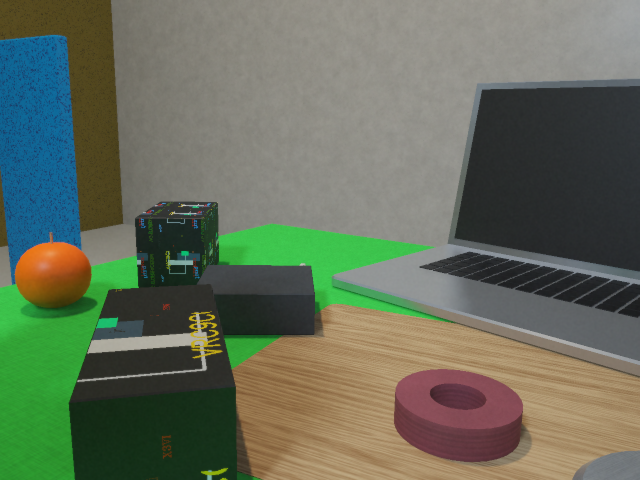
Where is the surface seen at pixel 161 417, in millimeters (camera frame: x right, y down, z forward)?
(-68, 76, 244)

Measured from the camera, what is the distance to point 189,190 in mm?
4052

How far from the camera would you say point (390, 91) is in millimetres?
3183

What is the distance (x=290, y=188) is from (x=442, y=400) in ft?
10.884

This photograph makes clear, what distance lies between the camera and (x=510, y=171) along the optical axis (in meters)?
0.714

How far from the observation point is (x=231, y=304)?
0.458m

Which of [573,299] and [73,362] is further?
[573,299]

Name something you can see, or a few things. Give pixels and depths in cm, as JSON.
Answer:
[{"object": "laptop", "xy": [537, 225], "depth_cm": 68.5}]

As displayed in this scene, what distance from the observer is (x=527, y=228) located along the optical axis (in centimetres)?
69.3

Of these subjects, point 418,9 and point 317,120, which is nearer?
point 418,9

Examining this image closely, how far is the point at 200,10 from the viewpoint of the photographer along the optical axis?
12.242ft

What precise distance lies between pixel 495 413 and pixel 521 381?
0.092 m

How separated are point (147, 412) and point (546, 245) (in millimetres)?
557

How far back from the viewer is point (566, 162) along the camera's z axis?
66.8cm

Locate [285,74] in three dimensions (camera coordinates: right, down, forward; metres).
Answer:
(-0.212, -1.019, 3.498)

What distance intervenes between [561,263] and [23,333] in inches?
22.13

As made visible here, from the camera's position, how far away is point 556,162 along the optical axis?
676 mm
